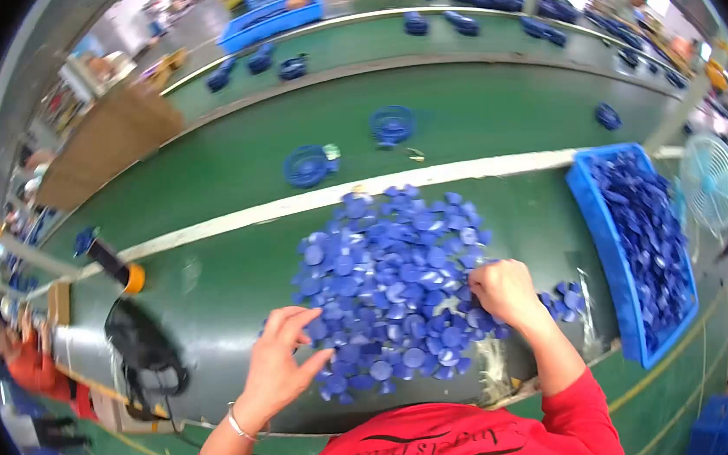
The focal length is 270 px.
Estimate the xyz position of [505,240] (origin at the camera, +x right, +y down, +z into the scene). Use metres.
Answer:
(0.243, 0.021, 0.416)

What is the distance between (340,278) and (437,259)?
154 mm

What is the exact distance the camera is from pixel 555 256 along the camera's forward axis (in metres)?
0.387

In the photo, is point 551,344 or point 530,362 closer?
point 551,344

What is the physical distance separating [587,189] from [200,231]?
77.5cm

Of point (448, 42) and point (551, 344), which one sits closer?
point (551, 344)

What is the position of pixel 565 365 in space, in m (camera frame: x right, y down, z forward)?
(0.273, 0.185, 0.249)

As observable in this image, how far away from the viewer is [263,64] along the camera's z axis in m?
0.697

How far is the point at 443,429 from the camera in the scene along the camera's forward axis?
23.0 centimetres

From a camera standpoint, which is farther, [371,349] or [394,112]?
[394,112]

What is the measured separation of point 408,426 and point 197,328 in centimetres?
42.3

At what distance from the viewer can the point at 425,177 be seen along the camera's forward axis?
1.561 feet

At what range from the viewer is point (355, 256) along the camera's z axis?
16.03 inches

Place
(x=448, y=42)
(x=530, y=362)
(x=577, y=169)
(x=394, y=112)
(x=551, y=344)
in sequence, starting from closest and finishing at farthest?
1. (x=551, y=344)
2. (x=530, y=362)
3. (x=577, y=169)
4. (x=394, y=112)
5. (x=448, y=42)

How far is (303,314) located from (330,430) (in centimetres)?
23.7

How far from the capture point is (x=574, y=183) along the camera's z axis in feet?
1.310

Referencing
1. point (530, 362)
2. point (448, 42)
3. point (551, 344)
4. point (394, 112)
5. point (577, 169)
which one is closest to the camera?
point (551, 344)

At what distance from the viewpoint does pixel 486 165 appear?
453mm

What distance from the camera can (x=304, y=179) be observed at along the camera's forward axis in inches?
19.35

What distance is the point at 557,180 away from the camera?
431mm

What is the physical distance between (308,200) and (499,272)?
1.096 ft

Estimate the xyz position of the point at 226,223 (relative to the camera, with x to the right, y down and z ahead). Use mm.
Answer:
(-278, -11, 491)

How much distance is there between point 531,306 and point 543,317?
25 mm
